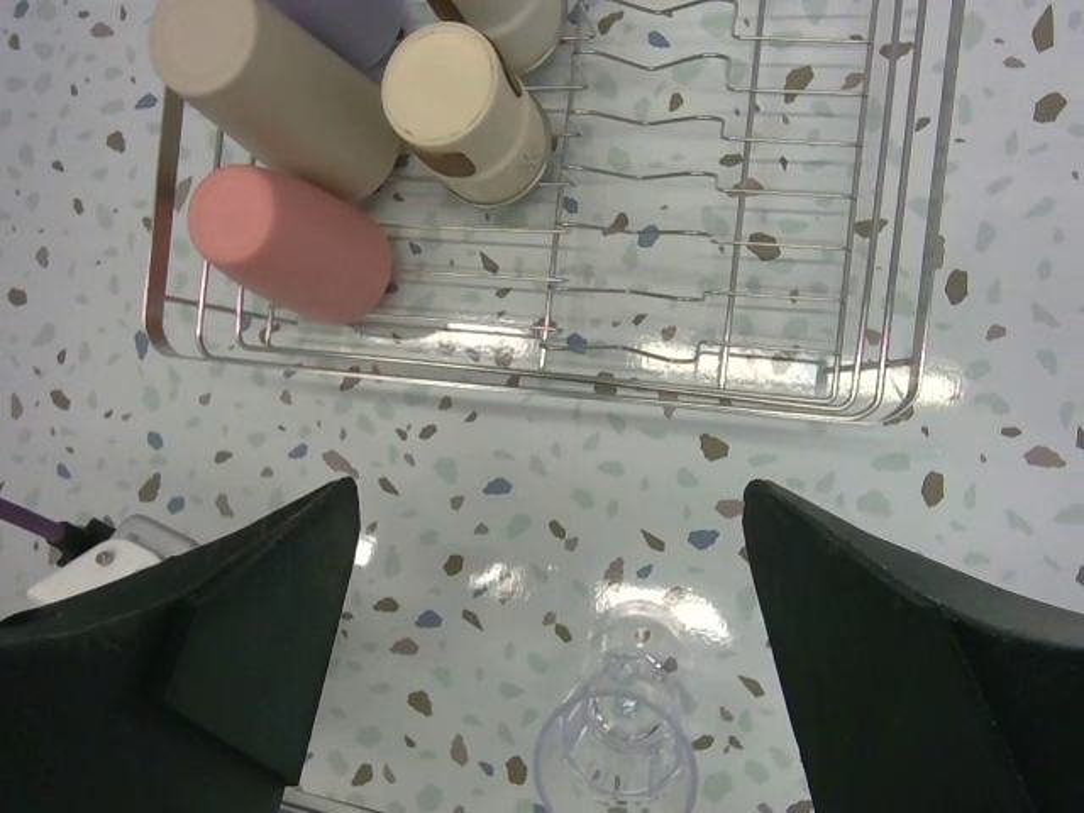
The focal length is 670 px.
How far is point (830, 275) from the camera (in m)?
0.40
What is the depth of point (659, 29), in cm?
42.4
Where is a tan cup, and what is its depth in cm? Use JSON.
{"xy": [458, 105], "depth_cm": 32.9}
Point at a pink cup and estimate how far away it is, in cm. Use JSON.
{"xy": [283, 237], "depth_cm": 33.7}
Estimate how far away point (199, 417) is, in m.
0.49
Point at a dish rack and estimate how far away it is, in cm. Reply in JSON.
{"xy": [724, 244], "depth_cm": 41.5}
